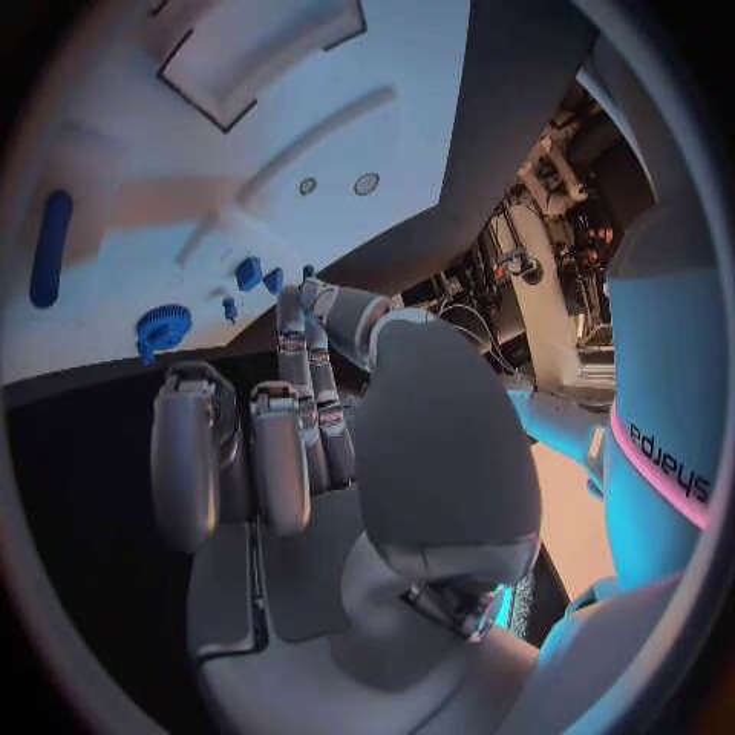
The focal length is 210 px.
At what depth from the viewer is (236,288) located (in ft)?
0.616

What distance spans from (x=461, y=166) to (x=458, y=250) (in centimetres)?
34.0

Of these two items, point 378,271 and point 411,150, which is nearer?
point 411,150

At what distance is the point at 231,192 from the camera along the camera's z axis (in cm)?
9.6

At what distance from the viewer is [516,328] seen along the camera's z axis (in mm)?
1326

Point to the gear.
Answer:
(163,326)

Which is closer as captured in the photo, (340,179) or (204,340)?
(340,179)

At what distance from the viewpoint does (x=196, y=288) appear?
0.151m

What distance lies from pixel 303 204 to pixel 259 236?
0.042m

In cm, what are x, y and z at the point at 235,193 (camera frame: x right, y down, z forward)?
(-8.1, -8.7, 9.8)

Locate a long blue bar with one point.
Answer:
[49,247]

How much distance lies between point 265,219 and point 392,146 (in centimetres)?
10.6

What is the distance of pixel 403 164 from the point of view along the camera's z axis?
142 millimetres

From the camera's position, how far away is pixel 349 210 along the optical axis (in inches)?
6.76

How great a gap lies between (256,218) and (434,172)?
16.9 cm

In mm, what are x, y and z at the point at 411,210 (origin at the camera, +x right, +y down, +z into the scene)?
(58, -150, 218)

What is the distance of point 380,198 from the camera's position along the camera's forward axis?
17.4 cm

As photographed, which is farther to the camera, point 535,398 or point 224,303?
point 535,398

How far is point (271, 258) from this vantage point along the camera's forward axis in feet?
0.583

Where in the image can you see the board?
[169, 153]
